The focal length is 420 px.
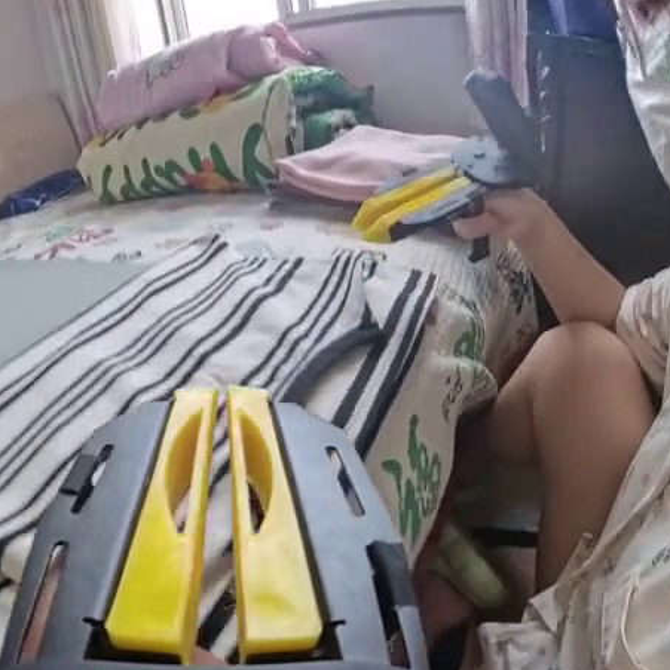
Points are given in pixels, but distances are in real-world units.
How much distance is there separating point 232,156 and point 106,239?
47.0 centimetres

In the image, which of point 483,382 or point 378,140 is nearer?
point 483,382

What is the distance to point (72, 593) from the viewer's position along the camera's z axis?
0.169 ft

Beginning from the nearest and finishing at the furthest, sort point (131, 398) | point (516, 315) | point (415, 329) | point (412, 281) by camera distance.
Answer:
1. point (131, 398)
2. point (415, 329)
3. point (412, 281)
4. point (516, 315)

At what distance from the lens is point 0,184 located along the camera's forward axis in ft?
6.191

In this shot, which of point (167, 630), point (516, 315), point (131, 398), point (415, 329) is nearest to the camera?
point (167, 630)

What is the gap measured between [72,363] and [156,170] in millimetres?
1127

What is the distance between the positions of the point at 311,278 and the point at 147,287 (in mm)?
240

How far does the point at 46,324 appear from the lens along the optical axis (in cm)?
50.7

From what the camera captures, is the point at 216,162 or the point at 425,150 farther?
the point at 216,162

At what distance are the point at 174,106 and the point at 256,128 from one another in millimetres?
452

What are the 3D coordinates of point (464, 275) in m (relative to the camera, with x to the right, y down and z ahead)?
(0.216, -0.099, 0.692)

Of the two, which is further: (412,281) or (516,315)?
(516,315)

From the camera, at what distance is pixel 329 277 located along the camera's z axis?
0.535 metres

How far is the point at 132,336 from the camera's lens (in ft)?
1.484

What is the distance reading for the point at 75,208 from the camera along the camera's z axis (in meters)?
1.505

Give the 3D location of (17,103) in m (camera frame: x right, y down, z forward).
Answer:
(-1.886, -1.582, 1.922)

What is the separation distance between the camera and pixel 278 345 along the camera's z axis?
424 millimetres

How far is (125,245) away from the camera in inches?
33.50

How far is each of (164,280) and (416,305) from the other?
0.364 meters

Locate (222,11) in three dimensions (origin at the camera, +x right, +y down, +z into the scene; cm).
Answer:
(-47.4, -176.0, 183.5)

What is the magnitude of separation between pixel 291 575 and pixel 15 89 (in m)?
3.134

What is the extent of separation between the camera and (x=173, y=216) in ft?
3.504
